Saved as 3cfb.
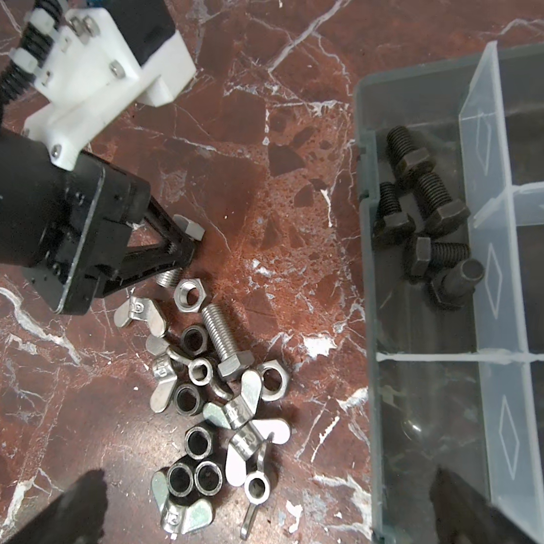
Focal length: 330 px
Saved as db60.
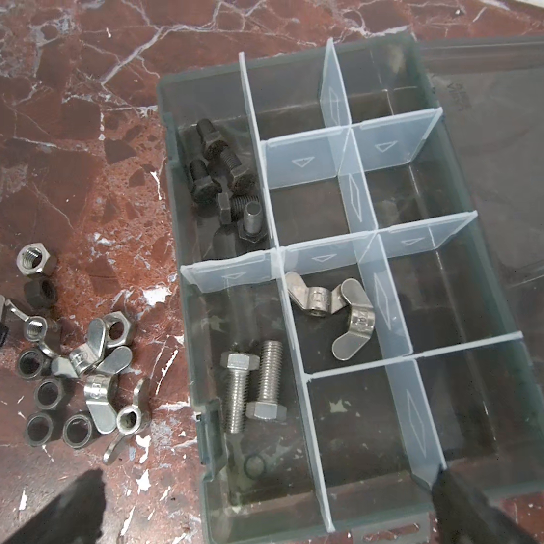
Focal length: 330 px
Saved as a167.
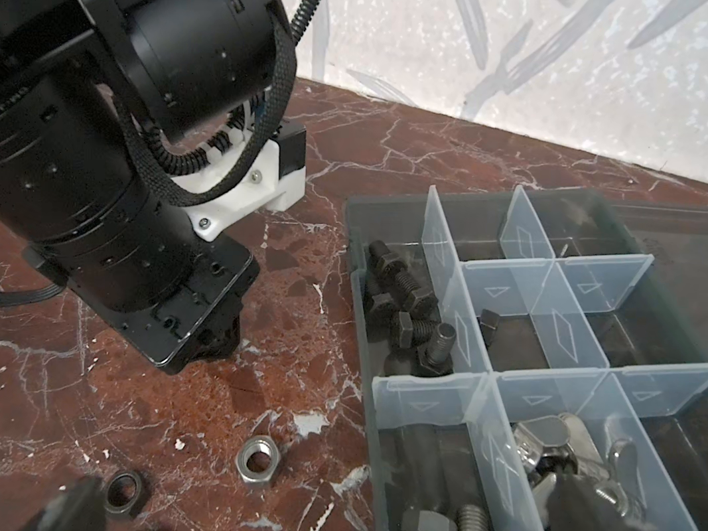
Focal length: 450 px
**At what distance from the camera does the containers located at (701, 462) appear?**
25.2 cm.

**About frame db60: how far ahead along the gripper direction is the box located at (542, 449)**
6.9 cm.

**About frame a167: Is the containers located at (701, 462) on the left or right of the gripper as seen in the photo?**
Right.

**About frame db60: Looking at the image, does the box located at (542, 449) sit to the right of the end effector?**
Yes.

